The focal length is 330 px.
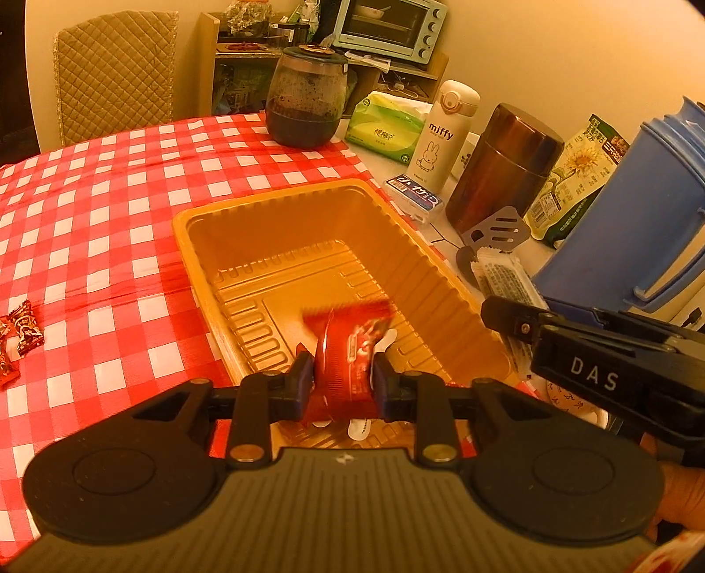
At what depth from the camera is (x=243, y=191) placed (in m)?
0.404

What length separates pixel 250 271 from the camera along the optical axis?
1.054ft

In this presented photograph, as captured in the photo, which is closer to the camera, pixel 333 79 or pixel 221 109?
pixel 333 79

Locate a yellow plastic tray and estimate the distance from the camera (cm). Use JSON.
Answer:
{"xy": [247, 212], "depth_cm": 29.4}

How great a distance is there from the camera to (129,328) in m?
0.247

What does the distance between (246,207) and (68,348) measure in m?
0.218

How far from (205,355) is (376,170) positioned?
400 mm

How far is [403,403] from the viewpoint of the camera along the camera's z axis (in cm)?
9.6

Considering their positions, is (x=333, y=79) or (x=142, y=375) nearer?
(x=142, y=375)

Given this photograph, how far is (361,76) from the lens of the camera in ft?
3.449

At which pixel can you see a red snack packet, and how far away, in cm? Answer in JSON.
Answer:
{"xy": [348, 353], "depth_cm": 14.1}

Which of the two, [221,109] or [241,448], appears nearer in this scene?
[241,448]

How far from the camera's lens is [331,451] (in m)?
0.061

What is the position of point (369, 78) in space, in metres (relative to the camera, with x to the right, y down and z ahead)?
(0.097, -0.726, 1.041)

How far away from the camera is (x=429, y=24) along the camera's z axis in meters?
0.966

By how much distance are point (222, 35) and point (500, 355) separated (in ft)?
3.875

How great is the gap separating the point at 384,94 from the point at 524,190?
12.31 inches

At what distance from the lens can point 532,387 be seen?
0.306 m

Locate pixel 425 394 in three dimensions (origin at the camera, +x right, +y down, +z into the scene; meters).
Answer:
(0.024, 0.033, 0.088)
